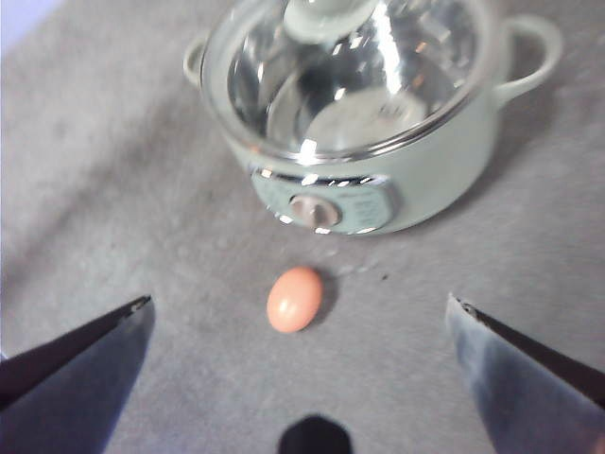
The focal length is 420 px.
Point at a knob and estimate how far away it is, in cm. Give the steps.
Location: (314, 212)
Edges: (292, 211), (338, 211)
Apparent size = 338 - 292 = 46 px
True size ~ 3.6 cm
Depth = focal length * true size / apparent size = 420 * 3.6 / 46 = 32.9 cm
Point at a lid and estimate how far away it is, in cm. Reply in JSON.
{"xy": [312, 80], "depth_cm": 44.0}
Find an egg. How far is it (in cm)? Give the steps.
Location: (295, 295)
Edges: (283, 332), (305, 267)
Apparent size = sqrt((305 - 283)**2 + (332 - 267)**2) = 69 px
True size ~ 5.8 cm
Depth = focal length * true size / apparent size = 420 * 5.8 / 69 = 35.3 cm
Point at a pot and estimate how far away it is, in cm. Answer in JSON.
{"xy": [355, 108], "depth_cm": 45.0}
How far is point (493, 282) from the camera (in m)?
0.348
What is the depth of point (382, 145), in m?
0.272
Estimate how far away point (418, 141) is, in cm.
27.3
